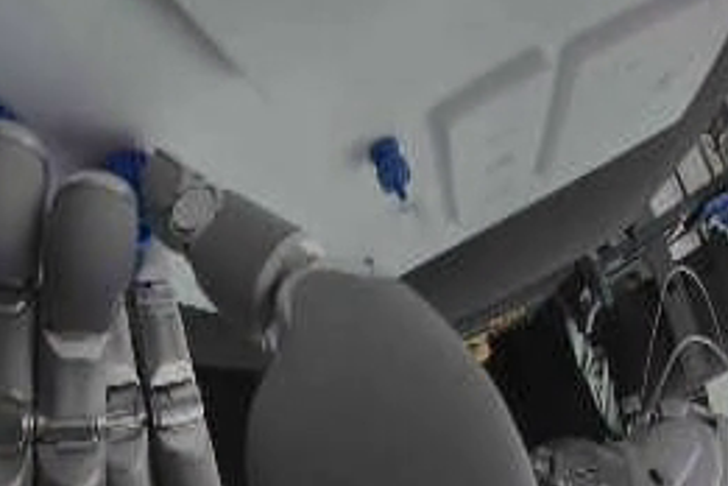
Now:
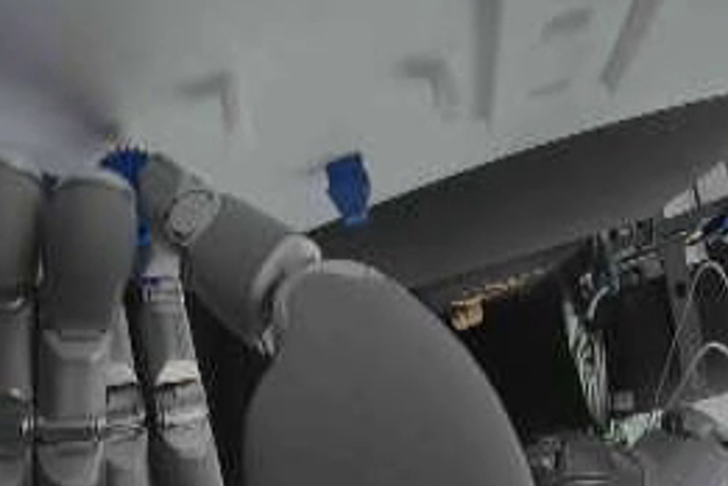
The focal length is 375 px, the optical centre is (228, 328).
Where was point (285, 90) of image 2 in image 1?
[323, 236]
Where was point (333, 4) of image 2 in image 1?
[354, 191]
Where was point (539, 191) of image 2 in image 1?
[512, 245]
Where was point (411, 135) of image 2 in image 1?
[404, 241]
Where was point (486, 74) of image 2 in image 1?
[450, 199]
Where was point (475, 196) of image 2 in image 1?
[459, 262]
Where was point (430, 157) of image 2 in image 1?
[419, 250]
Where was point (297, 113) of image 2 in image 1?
[329, 246]
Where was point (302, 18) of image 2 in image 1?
[336, 201]
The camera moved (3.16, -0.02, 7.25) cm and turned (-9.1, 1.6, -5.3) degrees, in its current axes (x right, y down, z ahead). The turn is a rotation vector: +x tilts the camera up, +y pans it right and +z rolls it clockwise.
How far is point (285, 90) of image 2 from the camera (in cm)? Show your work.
In image 1: (323, 236)
Lens distortion: too large to triangulate
Depth ≈ 12.1 cm
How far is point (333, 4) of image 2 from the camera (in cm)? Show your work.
In image 1: (354, 191)
Lens distortion: too large to triangulate
Depth ≈ 8.8 cm
